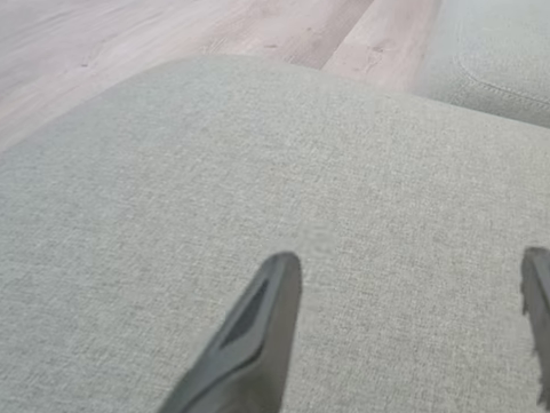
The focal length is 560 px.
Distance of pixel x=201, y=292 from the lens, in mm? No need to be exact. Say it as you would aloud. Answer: two hundred fifty-five millimetres
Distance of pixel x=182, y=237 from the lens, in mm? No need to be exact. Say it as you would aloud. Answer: two hundred eighty-four millimetres
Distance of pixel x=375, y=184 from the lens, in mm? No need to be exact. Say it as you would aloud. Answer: three hundred twenty-six millimetres
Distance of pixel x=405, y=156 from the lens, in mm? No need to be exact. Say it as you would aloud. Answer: three hundred fifty-seven millimetres
